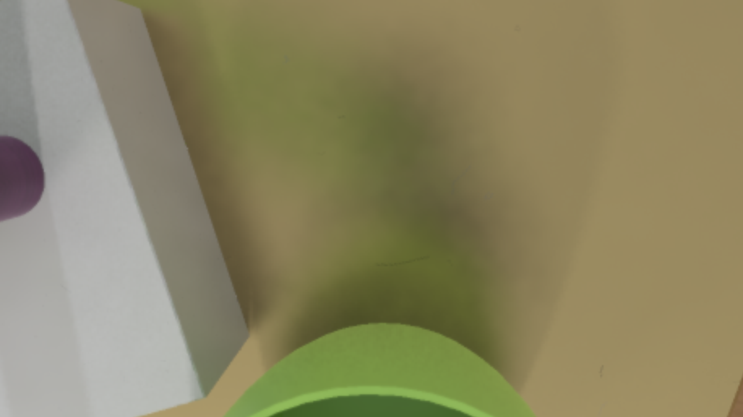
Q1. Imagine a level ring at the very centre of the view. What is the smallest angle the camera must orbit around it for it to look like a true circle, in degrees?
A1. 7°

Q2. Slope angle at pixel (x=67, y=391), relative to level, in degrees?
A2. 0°

